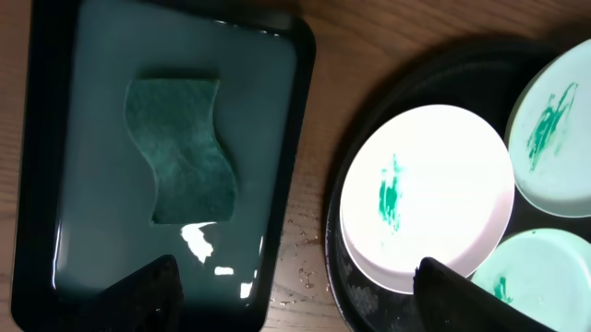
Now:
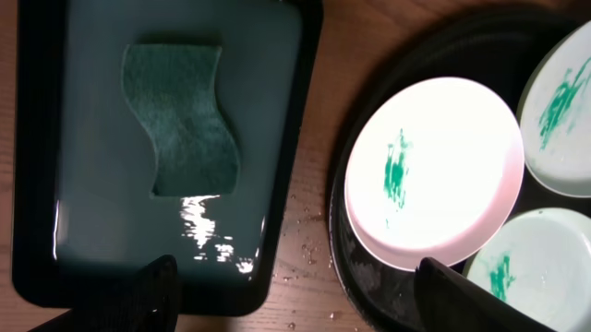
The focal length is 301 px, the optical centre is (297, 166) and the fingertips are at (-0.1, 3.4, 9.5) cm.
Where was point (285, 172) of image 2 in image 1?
[282, 198]
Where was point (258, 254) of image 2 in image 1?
[256, 276]
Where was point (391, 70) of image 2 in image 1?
[382, 98]
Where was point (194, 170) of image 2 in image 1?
[193, 198]
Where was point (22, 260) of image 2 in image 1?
[21, 290]
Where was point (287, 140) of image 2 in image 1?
[283, 167]
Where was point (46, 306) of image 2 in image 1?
out of view
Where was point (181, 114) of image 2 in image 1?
[181, 145]
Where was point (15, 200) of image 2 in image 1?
[17, 228]
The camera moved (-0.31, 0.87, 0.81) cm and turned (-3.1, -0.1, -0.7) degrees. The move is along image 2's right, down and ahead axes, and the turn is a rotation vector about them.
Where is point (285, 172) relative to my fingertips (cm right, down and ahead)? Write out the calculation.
In image 1: (282, 198)
Lens distortion: small
With the camera's turn undone = (282, 198) rotated by (3.1, 0.1, 0.7) degrees = (282, 181)
Parallax in y = 181 − 172 = 9 px, too small to triangulate
Depth by eye ≈ 27.2 cm
Right of the camera = (x − centre x) × depth / focal length = (285 − 297) × 27.2 / 301 = -1.1 cm
Down from the camera = (y − centre y) × depth / focal length = (172 − 166) × 27.2 / 301 = 0.5 cm
From the fingertips = (right, down, depth) − fingertips = (-1.1, 0.5, 27.2) − (-0.1, 3.4, 9.5) = (-1.0, -2.9, 17.7) cm
Would the fingertips close on that exact spot? no
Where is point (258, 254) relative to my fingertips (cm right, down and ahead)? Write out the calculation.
In image 1: (256, 276)
Lens distortion: small
With the camera's turn undone = (256, 276) rotated by (3.1, 0.1, 0.7) degrees = (256, 257)
Parallax in y = 257 − 254 = 3 px, too small to triangulate
Depth by eye ≈ 28.4 cm
Right of the camera = (x − centre x) × depth / focal length = (258 − 297) × 28.4 / 301 = -3.7 cm
Down from the camera = (y − centre y) × depth / focal length = (254 − 166) × 28.4 / 301 = 8.3 cm
From the fingertips = (right, down, depth) − fingertips = (-3.7, 8.3, 28.4) − (-0.1, 3.4, 9.5) = (-3.6, 4.9, 18.9) cm
Would the fingertips close on that exact spot? no
